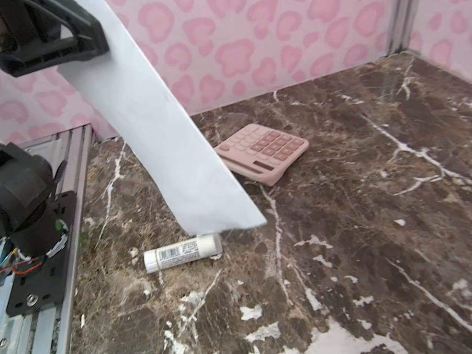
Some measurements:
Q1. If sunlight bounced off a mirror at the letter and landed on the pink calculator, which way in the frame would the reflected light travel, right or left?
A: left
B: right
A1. B

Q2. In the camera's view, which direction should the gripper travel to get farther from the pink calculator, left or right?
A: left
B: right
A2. A

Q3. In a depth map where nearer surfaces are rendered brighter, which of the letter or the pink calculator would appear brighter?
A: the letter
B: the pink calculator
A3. A

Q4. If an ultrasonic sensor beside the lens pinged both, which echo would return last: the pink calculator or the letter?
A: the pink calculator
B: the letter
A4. A

